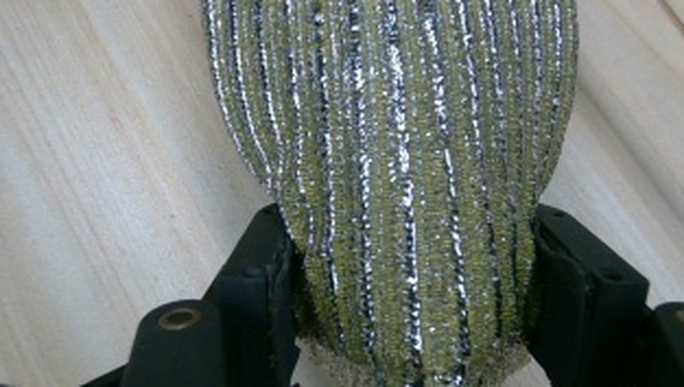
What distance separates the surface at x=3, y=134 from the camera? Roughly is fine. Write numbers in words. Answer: Fourteen centimetres.
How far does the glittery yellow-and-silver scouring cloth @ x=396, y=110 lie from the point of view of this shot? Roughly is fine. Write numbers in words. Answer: Seven centimetres.
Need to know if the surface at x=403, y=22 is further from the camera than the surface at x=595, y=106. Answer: No.
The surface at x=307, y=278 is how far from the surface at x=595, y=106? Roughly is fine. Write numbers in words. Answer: Eleven centimetres.
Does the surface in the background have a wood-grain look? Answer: Yes, the surface has a wood-grain look.
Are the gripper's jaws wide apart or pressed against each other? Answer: Wide apart
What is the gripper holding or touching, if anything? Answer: A glittery striped piece of fabric
